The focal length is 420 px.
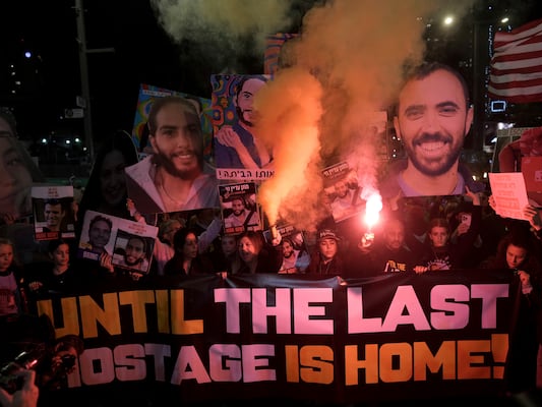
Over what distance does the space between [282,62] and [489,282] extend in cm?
340

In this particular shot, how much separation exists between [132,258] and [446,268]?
3.33m

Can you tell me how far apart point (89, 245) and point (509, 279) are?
424 centimetres

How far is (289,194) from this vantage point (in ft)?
17.3

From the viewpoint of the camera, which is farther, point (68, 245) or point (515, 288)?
point (68, 245)

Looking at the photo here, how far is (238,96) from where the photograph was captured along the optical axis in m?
5.06

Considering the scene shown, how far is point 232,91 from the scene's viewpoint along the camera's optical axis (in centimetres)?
504

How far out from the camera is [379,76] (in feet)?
16.6

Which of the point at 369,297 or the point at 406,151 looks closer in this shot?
the point at 369,297

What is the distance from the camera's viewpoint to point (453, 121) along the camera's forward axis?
4.85m

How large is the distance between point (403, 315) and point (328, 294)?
0.71 meters

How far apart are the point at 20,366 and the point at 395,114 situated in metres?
4.50

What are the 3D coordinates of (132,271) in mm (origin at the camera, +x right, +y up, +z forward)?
(-1443, -705, 4345)

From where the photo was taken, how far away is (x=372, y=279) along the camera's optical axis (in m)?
3.94

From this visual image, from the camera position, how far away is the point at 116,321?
4.05 m

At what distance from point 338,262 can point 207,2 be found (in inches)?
148

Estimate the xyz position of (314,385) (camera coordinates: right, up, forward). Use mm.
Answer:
(407, -1693, 3913)

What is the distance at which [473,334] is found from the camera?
392 cm

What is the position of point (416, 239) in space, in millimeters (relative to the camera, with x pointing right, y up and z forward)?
(1771, -440, 5134)

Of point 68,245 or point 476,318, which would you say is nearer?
point 476,318

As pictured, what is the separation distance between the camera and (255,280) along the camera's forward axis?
3998 mm
